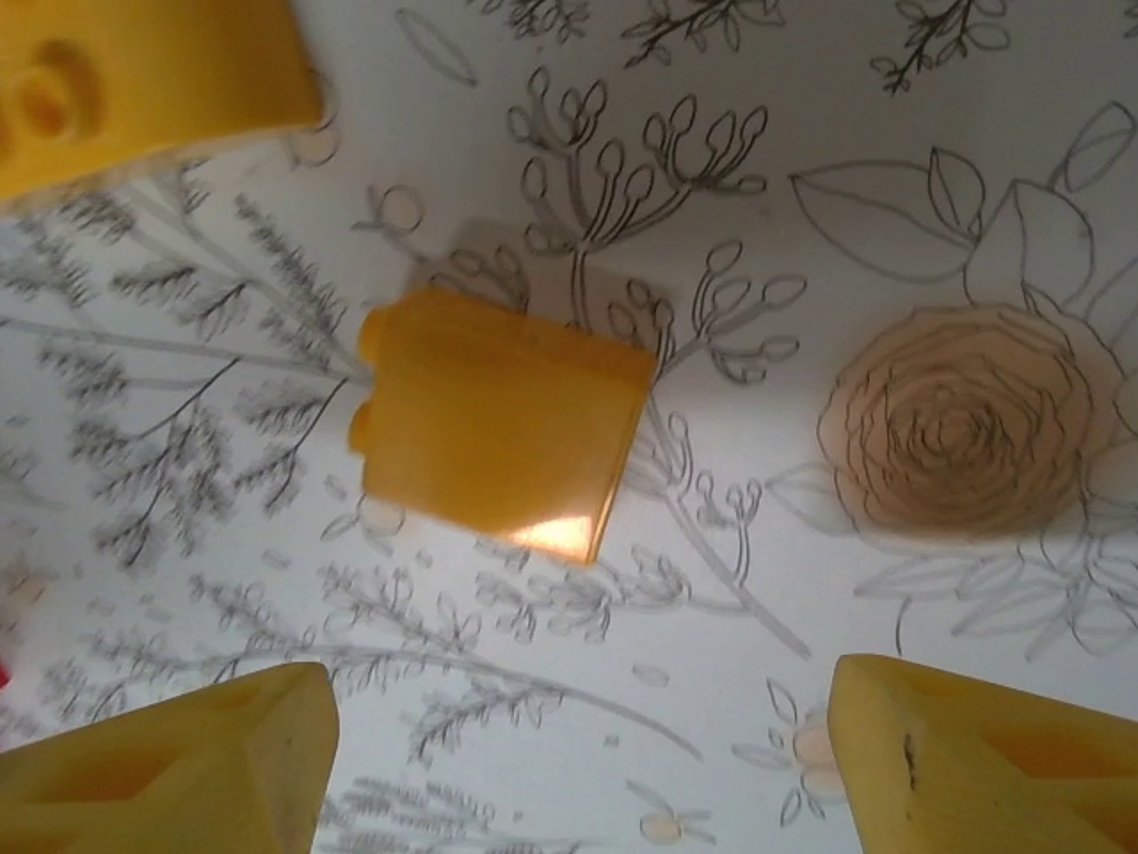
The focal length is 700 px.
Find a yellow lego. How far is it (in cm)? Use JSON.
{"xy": [502, 424], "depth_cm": 9.8}
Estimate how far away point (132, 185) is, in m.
0.112
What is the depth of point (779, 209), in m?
0.095
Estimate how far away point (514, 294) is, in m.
0.107
